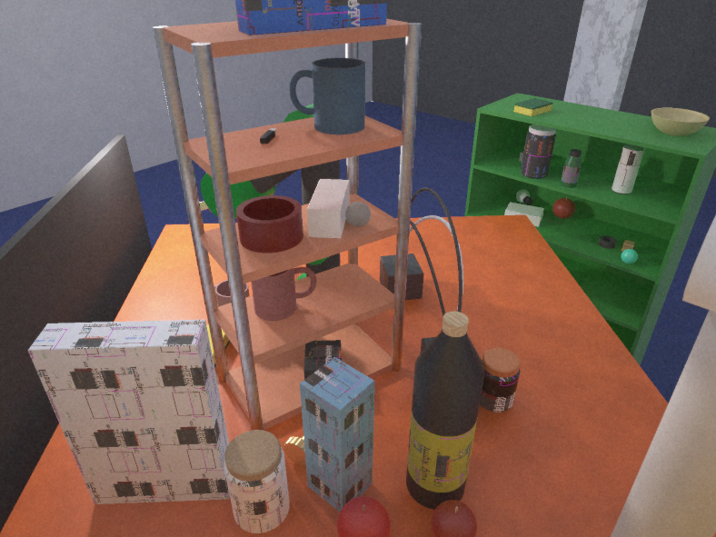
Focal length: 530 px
How far is the box near 137,407 from me, looking through this camera?
A: 1241 mm B: 4339 mm C: 664 mm D: 2321 mm

C

what is distance of the ball near 358,213 to the camera
A: 809 mm B: 1686 mm C: 1168 mm

A

Could you estimate how far the mug near 334,94 is from the camera?
A: 1258 mm B: 733 mm C: 427 mm

B

Which one is closer to the lens, the jar near 257,481 or the spot at 506,334, in this image?
A: the spot at 506,334 B: the jar near 257,481

B

Along the viewing direction, how far away is the spot at 514,340?
A: 519 mm B: 4647 mm C: 1078 mm D: 2238 mm

C

Is the spot at 223,376 more in the foreground than the spot at 248,402?
A: Yes B: No

B

